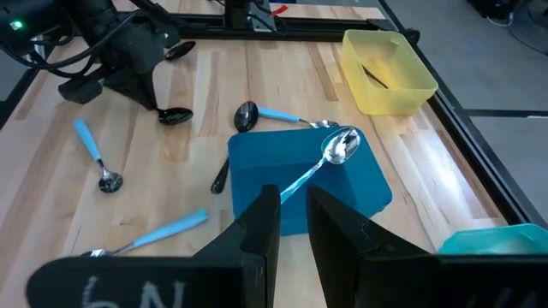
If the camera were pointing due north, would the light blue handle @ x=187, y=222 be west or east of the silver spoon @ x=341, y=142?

west

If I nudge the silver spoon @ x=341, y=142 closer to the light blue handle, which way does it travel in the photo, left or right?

left

